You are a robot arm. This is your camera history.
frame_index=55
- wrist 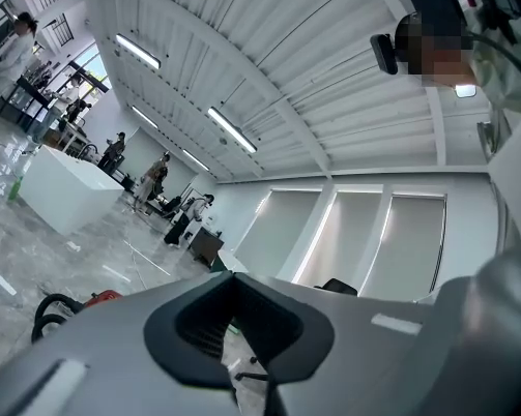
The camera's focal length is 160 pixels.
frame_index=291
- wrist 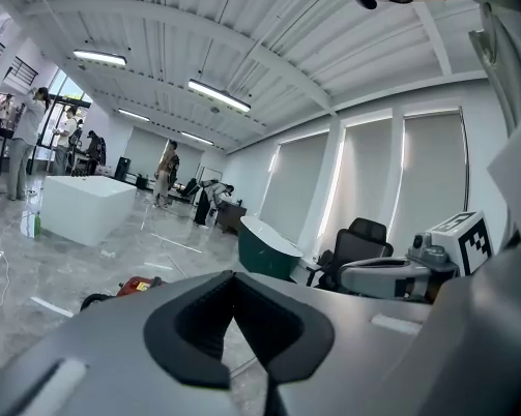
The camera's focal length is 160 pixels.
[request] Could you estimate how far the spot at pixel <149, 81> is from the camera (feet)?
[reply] 7.2 ft
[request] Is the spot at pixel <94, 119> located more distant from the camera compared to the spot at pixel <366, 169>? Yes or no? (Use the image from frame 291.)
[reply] yes
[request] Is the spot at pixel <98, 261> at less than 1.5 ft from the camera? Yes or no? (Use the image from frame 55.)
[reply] no
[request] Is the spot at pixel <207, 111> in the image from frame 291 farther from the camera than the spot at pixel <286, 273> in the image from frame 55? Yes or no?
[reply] yes
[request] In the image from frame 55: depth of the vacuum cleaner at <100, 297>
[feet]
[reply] 1.3 ft
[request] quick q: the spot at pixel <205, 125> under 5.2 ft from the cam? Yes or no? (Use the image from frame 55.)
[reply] no
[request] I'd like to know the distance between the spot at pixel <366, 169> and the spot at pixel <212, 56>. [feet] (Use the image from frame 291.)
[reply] 9.3 ft
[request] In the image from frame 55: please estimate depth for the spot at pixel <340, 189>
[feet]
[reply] 8.8 ft
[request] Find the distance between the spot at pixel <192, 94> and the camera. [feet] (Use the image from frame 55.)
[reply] 8.7 ft
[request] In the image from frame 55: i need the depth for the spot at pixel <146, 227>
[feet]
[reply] 10.1 ft
